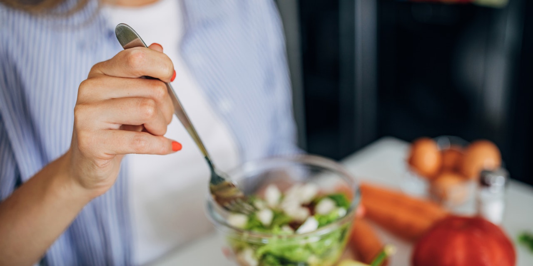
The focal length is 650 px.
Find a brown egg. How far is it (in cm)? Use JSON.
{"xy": [425, 157], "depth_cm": 83.6}
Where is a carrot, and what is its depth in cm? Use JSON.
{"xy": [399, 211], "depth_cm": 75.7}
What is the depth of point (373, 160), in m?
0.932
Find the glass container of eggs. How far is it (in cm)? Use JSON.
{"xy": [449, 169], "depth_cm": 84.7}
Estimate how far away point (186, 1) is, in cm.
81.7
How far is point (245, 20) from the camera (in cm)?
88.9
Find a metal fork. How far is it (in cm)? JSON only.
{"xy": [217, 178], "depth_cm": 63.6}
